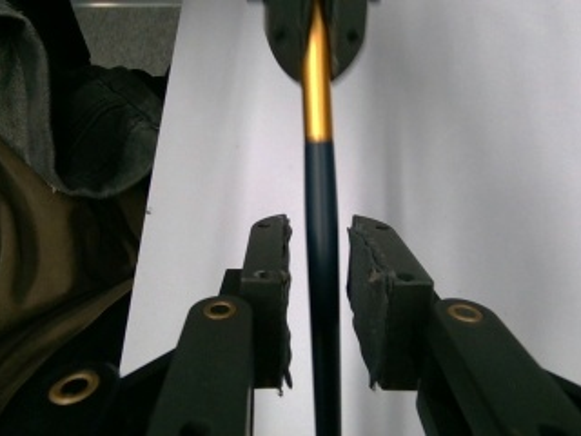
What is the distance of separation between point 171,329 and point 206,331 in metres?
0.132

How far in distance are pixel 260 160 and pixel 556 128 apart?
158mm

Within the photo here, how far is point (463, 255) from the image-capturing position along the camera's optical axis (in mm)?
190

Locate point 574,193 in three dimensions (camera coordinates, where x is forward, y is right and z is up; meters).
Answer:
(0.199, 0.141, 0.012)

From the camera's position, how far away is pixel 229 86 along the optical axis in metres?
0.229

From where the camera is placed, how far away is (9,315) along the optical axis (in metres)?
0.260

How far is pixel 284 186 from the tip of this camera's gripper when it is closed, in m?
0.096

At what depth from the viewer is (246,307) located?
0.067 metres

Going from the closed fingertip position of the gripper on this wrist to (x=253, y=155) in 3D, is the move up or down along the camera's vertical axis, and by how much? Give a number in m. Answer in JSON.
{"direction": "up", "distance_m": 0.040}

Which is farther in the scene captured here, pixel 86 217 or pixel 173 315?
pixel 86 217

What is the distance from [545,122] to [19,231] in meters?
0.336

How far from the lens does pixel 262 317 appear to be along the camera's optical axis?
0.071m

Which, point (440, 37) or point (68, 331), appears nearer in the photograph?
point (440, 37)

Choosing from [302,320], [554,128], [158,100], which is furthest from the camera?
[158,100]

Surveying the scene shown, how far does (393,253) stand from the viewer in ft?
0.258

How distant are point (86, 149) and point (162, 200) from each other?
12.1 cm

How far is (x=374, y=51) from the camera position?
23.4 centimetres

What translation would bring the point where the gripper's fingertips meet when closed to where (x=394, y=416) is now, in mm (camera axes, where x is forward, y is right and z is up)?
(54, 38, -77)

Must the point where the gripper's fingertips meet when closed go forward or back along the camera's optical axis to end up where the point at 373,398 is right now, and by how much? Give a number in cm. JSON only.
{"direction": "forward", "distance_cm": 5.6}

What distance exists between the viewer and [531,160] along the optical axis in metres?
0.206

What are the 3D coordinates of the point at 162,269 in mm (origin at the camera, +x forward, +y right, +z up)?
(192, -63, -25)

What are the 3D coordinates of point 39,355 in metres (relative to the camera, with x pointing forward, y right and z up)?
(0.276, -0.181, -0.099)

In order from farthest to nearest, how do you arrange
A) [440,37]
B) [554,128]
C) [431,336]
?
[440,37]
[554,128]
[431,336]

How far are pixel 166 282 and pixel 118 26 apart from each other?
41.22 inches

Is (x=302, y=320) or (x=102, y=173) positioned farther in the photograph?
(x=102, y=173)

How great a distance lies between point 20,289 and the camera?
26.4cm

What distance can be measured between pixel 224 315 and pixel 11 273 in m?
0.266
